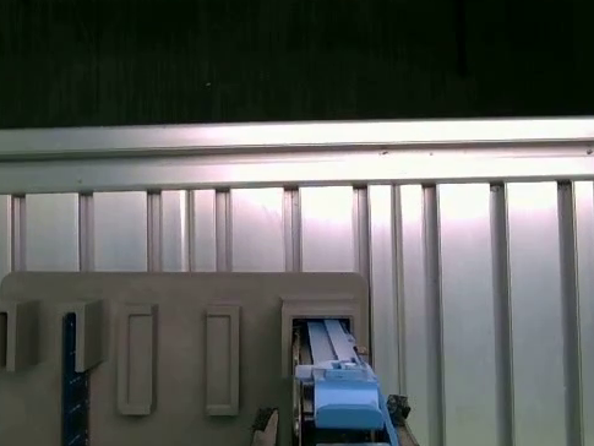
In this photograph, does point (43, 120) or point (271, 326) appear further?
point (43, 120)

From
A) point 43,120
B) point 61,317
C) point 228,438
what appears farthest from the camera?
point 43,120

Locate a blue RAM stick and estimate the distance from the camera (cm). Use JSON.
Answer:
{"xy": [72, 414], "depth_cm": 25.1}

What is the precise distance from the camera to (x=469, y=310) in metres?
0.277

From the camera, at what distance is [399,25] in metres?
1.101

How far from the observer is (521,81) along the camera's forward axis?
3.606ft

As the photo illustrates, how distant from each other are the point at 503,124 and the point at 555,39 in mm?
1019

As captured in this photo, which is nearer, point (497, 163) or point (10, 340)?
point (10, 340)

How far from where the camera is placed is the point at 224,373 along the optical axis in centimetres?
26.1

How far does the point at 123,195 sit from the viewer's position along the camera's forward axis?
0.278 meters

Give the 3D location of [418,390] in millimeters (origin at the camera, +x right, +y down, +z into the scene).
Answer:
(69, 96, 276)

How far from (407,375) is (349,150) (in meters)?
0.133

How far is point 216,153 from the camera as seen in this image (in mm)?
279

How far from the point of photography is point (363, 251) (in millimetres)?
279

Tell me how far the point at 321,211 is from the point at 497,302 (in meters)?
0.114

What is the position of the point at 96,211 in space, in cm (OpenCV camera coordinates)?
(-11.5, -0.7, 27.8)

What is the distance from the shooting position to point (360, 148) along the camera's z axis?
27.9 cm

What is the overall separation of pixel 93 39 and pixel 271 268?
104.3cm
